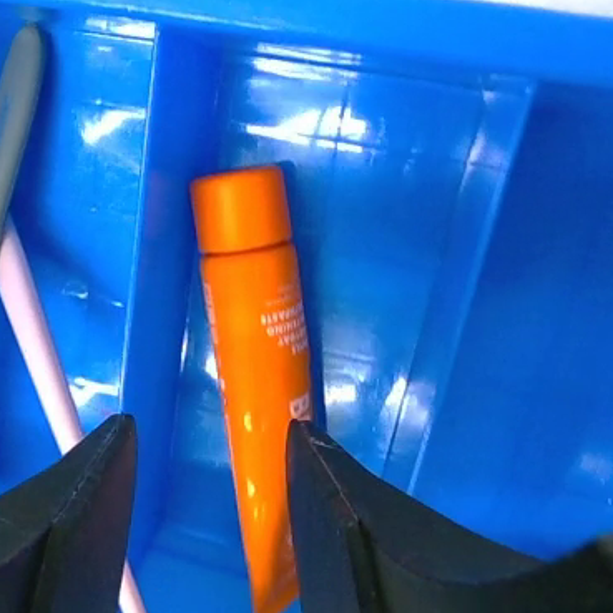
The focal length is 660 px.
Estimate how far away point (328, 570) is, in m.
0.092
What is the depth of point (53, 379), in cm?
20.5
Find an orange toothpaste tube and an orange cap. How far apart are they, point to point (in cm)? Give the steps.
Orange toothpaste tube: pixel (251, 286), depth ~ 19.2 cm
Orange cap: pixel (241, 206), depth ~ 18.5 cm
Difference across the image ~ 2.2 cm
Depth difference = 19.2 - 18.5 = 0.7 cm
Straight-line distance = sqrt(difference across the image**2 + depth difference**2) = sqrt(2.2**2 + 0.7**2) = 2.3 cm
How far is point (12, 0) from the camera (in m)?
0.131
